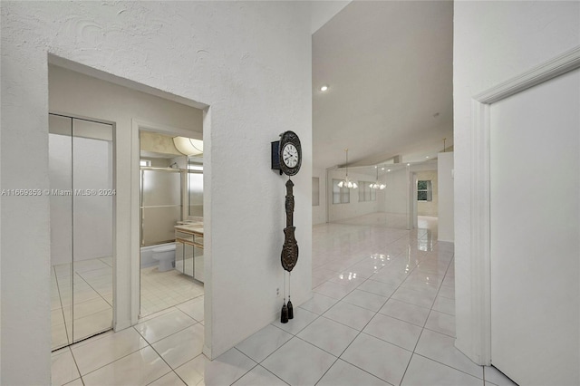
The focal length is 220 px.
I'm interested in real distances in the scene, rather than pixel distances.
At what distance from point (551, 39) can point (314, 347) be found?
8.08 feet

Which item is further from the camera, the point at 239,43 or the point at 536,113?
the point at 239,43

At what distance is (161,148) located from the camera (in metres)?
3.90

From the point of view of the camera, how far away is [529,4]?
4.17ft

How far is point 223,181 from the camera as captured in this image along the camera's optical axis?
1703 millimetres

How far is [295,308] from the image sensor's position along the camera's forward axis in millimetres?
2365

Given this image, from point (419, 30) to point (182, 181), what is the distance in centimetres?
451

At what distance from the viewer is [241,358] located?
166 cm

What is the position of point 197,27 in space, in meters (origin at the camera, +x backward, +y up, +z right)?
(-1.56, 1.17, -0.66)

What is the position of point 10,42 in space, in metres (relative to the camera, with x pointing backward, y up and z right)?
(-0.92, 0.63, -1.16)

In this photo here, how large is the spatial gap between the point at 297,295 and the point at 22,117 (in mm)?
2405

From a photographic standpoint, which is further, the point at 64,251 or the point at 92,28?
the point at 64,251

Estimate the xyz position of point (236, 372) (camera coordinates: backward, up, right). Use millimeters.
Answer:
(-1522, -1240, -365)

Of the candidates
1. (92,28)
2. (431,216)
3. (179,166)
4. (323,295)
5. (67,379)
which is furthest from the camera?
(431,216)

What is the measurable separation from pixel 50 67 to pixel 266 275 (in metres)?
2.49

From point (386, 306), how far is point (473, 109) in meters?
2.03

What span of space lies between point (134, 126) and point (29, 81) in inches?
45.8

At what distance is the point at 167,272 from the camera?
3.46 metres

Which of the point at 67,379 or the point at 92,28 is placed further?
the point at 67,379

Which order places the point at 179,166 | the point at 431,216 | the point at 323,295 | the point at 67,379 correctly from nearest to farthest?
the point at 67,379, the point at 323,295, the point at 179,166, the point at 431,216

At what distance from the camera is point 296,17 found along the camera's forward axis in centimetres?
241

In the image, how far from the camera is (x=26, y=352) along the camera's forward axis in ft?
3.16

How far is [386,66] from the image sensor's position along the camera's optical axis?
3627 millimetres
